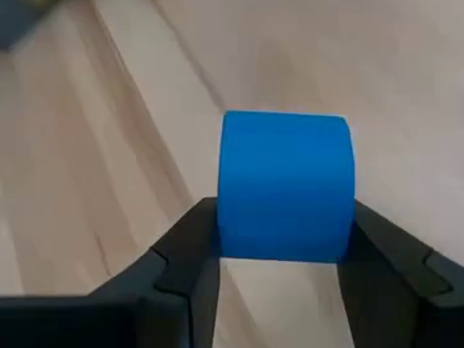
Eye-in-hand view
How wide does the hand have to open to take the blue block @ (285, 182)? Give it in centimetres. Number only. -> 2.9
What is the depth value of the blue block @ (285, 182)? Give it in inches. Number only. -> 3.5
